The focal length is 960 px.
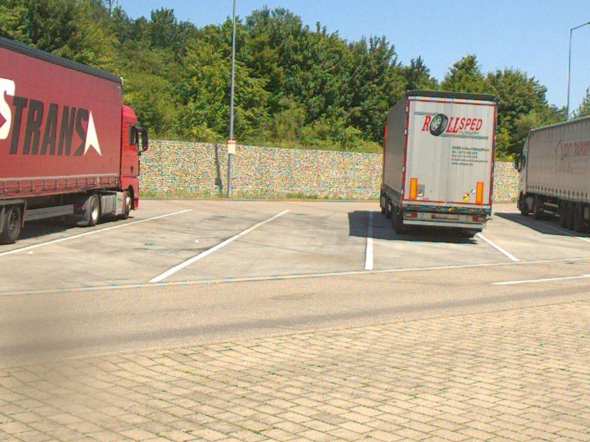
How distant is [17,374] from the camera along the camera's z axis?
7118 mm

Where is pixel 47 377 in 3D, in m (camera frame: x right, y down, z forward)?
(-1.75, 1.06, 7.04)

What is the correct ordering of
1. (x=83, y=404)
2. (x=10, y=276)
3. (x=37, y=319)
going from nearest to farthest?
(x=83, y=404) → (x=37, y=319) → (x=10, y=276)

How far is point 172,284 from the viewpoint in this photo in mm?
15829

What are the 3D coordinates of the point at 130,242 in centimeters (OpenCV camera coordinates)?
(-377, 46, 2249)

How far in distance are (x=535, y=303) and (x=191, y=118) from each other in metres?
39.5

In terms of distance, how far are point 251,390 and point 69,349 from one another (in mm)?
2851

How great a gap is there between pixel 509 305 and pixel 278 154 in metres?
39.4

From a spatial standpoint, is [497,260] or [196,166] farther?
[196,166]

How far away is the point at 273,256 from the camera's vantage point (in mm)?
20534

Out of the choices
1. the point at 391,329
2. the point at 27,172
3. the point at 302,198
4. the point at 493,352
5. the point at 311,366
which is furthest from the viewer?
the point at 302,198

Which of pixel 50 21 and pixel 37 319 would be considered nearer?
pixel 37 319

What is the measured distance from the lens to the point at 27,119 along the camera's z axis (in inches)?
832

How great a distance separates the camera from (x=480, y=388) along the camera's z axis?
6.88m

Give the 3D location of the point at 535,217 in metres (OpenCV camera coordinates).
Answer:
(10.88, -0.15, 42.57)

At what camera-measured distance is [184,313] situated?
38.3ft

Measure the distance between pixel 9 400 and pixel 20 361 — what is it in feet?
6.73

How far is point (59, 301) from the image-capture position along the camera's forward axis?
13.1 metres

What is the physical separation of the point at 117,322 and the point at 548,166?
31.5 meters

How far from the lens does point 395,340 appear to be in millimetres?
8889

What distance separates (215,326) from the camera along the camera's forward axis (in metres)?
10.4

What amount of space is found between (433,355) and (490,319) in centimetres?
236

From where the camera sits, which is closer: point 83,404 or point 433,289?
point 83,404
